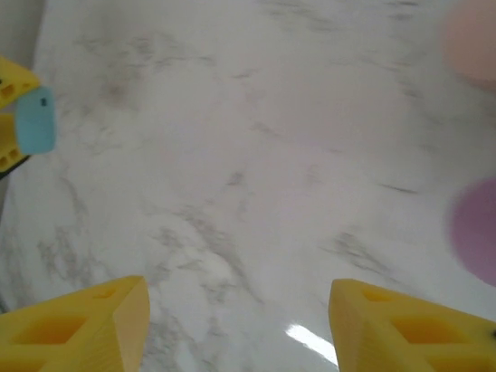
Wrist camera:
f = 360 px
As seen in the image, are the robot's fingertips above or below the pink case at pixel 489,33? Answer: In the image, the robot's fingertips are below the pink case at pixel 489,33.
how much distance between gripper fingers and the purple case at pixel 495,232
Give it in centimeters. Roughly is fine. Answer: Something like 9 centimeters.
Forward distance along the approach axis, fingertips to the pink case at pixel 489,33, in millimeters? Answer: Approx. 69 millimeters.
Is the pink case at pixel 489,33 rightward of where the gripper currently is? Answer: yes
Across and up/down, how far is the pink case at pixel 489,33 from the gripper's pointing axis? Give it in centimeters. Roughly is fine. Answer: Move 9 centimeters right and 6 centimeters up.
